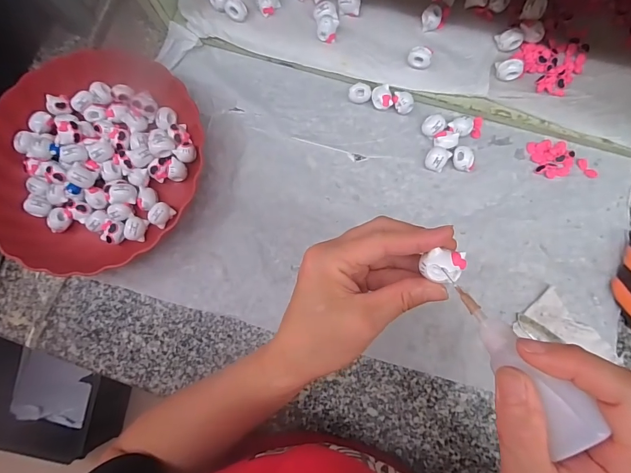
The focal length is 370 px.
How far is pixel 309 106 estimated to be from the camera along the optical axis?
441 millimetres

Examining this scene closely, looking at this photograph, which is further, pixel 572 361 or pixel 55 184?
pixel 55 184

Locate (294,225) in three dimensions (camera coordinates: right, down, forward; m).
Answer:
(-0.022, -0.012, 0.413)

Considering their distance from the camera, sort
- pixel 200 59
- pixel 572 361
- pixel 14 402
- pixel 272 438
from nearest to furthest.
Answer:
pixel 572 361 < pixel 272 438 < pixel 200 59 < pixel 14 402

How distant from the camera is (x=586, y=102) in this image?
38.8 cm

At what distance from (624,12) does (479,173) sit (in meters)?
0.233

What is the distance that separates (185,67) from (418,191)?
31.7cm

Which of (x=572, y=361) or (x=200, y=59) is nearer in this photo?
(x=572, y=361)

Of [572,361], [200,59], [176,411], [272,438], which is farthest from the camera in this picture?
[200,59]

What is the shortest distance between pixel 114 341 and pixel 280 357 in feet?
0.884

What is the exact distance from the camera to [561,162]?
0.394 m

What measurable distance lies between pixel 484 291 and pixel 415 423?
15.0cm

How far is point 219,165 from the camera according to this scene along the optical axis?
433 mm

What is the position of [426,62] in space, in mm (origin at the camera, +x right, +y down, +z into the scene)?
(120, -188, 400)

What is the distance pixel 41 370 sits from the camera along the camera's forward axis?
1179 millimetres

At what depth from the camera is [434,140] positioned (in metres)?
0.405

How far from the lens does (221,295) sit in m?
0.411

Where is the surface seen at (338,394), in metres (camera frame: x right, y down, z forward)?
(0.024, 0.161, 0.380)

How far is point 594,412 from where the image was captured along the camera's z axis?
156 mm

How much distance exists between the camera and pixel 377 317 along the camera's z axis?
0.217m

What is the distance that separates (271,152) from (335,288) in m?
0.252

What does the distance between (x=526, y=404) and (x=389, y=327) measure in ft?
0.727

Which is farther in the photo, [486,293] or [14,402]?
[14,402]
